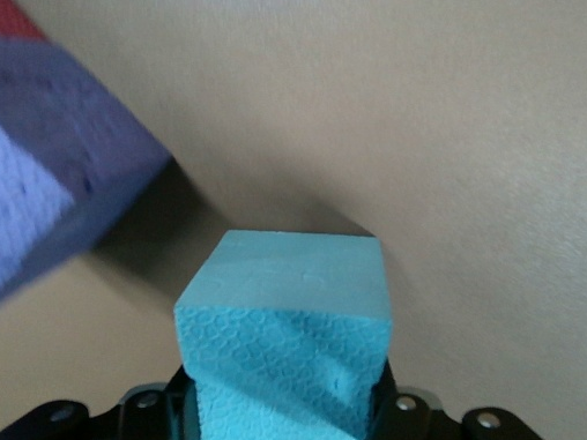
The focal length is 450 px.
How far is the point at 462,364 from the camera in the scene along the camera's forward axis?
187 millimetres

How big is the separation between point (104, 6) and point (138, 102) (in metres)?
0.035

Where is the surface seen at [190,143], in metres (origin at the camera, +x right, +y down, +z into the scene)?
(-0.040, -0.029, 0.174)

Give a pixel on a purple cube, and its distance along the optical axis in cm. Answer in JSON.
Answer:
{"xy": [24, 174], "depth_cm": 11.9}

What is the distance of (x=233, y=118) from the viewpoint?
0.169 meters

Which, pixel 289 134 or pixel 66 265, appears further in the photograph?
pixel 66 265

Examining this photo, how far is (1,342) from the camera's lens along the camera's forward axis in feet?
0.708

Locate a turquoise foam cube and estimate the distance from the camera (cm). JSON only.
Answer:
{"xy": [285, 353], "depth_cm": 12.6}

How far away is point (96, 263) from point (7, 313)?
0.176 feet

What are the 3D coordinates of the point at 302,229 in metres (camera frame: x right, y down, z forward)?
(0.004, 0.004, 0.178)

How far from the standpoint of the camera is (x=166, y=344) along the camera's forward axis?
20.4 cm

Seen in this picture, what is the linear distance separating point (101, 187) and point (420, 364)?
0.468 feet

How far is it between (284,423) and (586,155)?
0.139 m

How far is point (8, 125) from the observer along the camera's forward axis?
0.392ft

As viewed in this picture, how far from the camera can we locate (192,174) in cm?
17.8

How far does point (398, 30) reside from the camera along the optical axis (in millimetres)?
152

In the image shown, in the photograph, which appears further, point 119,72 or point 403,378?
point 403,378

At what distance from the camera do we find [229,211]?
7.10 inches

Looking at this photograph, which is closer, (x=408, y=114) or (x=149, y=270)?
(x=408, y=114)
